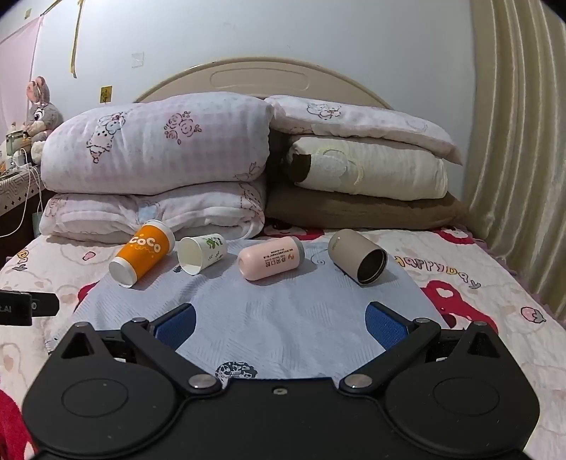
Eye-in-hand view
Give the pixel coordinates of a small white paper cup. (202, 253)
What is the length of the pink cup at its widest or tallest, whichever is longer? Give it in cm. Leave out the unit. 12.3
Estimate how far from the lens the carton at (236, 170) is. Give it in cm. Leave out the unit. no carton visible
